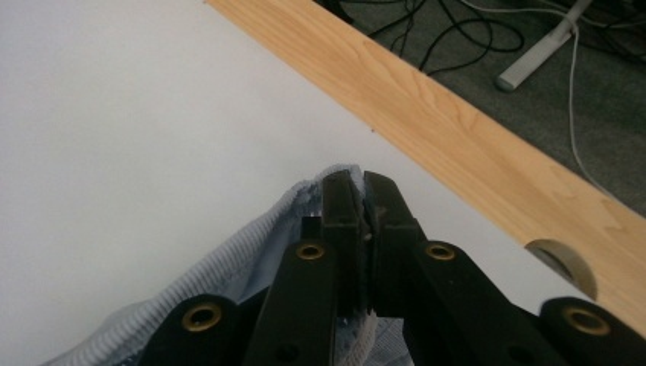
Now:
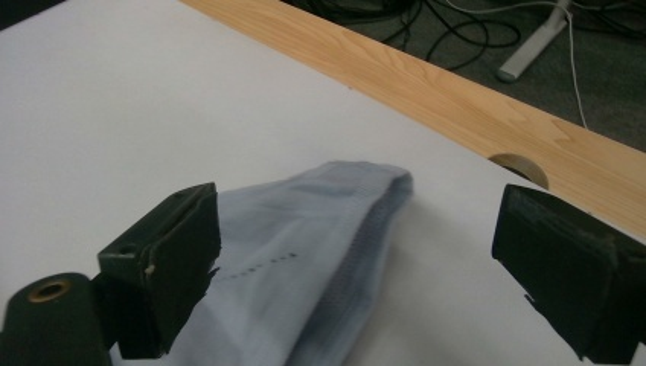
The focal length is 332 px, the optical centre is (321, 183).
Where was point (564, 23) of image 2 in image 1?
[569, 36]
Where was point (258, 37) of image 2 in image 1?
[258, 32]
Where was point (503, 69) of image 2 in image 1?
[503, 77]
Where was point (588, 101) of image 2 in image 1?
[580, 122]
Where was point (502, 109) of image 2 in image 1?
[545, 176]
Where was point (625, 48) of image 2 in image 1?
[621, 71]
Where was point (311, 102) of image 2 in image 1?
[323, 144]
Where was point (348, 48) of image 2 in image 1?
[368, 65]
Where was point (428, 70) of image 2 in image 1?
[463, 111]
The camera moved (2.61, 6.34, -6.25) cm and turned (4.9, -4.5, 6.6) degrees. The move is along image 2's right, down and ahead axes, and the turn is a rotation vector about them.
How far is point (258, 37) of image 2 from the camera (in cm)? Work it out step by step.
Match in image 1: (258, 32)
Lens distortion: small
Without the rotation = (258, 32) rotated by (-4.9, 4.5, -6.6) degrees = (272, 73)
Disparity in y = 73 - 37 = 36 px
Pixels from centre = 73 - 183 = -110 px
Depth = (focal length * move down - pixels from centre * move ahead) / disparity = (332 * 6.34 - (-110) * (-6.25)) / 36 = (2104.88 - 687.5) / 36 = 1417.38 / 36 = 39.4 cm
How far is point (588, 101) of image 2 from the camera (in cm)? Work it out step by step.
Match in image 1: (580, 122)
Lens distortion: small
Without the rotation = (580, 122) rotated by (-4.9, 4.5, -6.6) degrees = (612, 116)
Disparity in x = 612 - 588 = 24 px
Pixels from centre = 612 - 321 = 291 px
Depth = (focal length * move right - pixels from centre * move ahead) / disparity = (332 * 2.61 - 291 * (-6.25)) / 24 = (866.52 - (-1818.75)) / 24 = 2685.27 / 24 = 111.9 cm
